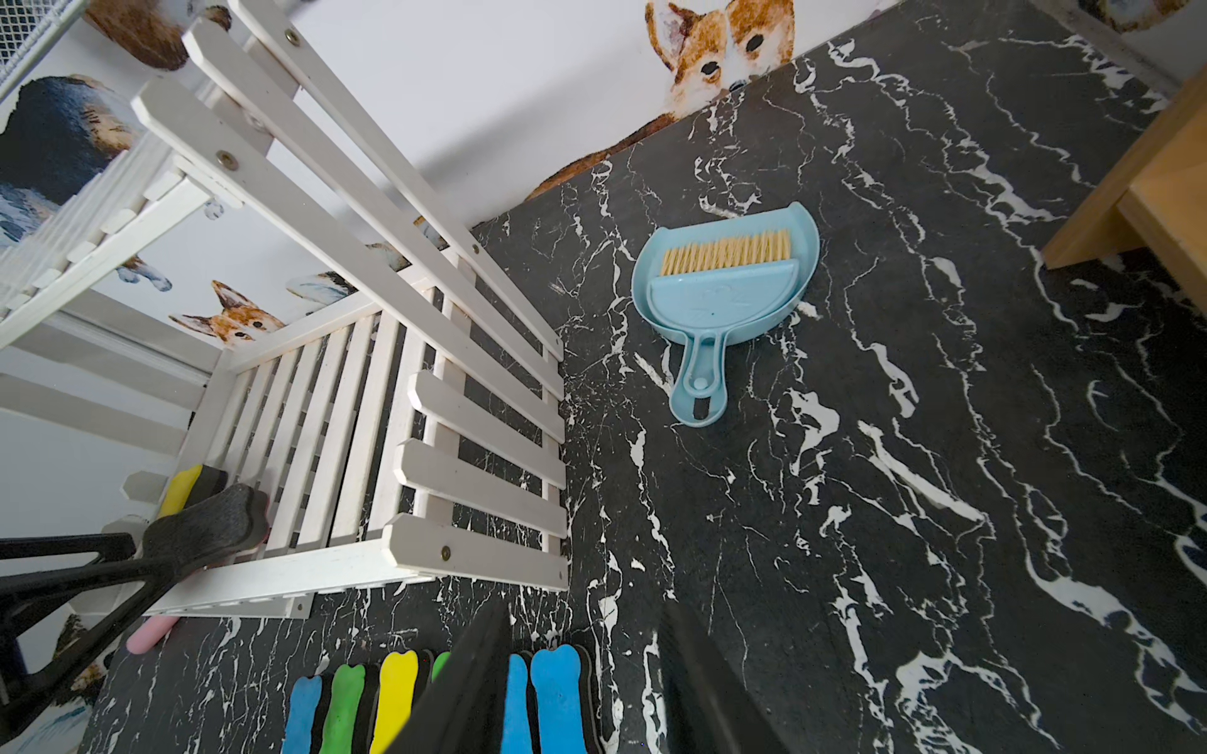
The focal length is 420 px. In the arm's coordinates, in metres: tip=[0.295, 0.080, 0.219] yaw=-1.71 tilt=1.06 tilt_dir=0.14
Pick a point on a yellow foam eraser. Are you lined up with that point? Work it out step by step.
Yellow foam eraser: at (400, 668)
Going straight down, the gripper lands at: (737, 639)
Error right in the picture: about -0.252 m
Error up in the picture: about -0.018 m
Picture right, in the arm's axes = (cos(yaw), sin(yaw)) = (cos(-1.71), sin(-1.71)) = (-0.139, -0.990)
Picture up, in the arm's axes = (-sin(yaw), cos(yaw)) = (0.990, -0.139)
Move = error right * picture right + error up * picture up = -0.252 * (-0.139, -0.990) + (-0.018) * (0.990, -0.139) = (0.017, 0.252) m
Target = tip + move = (0.295, 0.080) + (0.017, 0.252) = (0.312, 0.332) m
Distance to move = sqrt(0.017^2 + 0.252^2) = 0.253 m
Lined up (within 0.02 m)? 0.253 >= 0.02, so no
